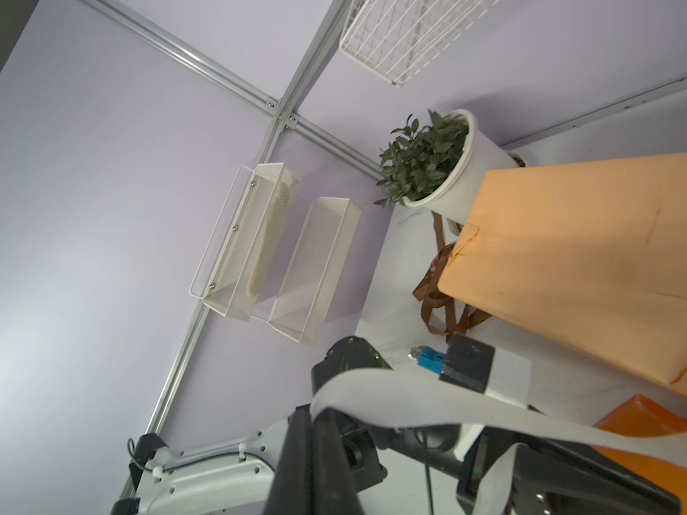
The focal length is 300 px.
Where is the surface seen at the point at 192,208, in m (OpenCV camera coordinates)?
(-0.366, -0.110, 0.688)

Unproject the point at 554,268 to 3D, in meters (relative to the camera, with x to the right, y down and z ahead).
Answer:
(0.202, 0.009, 0.319)

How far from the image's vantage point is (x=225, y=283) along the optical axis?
0.695 m

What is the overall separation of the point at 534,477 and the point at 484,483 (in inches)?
1.18

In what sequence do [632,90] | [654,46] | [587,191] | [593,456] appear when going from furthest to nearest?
[632,90], [654,46], [587,191], [593,456]

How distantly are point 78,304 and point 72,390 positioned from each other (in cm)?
17.1

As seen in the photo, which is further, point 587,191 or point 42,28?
point 42,28

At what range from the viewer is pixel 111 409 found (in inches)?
23.98

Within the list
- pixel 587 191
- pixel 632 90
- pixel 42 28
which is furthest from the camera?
pixel 42 28

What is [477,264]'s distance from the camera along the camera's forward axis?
15.63 inches

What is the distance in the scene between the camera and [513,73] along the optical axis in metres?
0.499

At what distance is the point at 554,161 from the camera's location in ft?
1.697

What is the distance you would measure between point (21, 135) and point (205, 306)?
49.6cm

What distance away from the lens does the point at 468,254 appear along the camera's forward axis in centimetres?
41.5

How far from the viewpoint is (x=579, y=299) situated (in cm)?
29.2

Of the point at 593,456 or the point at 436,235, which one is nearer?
the point at 593,456

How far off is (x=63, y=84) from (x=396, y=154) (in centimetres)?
70.9

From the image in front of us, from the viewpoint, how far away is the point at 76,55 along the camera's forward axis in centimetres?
58.2

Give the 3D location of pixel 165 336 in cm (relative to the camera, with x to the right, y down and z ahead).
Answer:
(-41.5, 17.2, 66.0)

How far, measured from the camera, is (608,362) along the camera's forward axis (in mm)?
271

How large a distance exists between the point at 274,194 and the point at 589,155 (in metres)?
0.516

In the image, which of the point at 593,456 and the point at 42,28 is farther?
the point at 42,28

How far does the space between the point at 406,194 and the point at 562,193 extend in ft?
0.815
